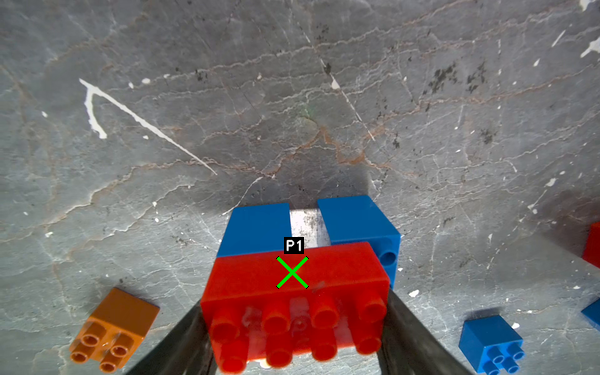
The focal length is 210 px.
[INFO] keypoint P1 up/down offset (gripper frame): 1 in up
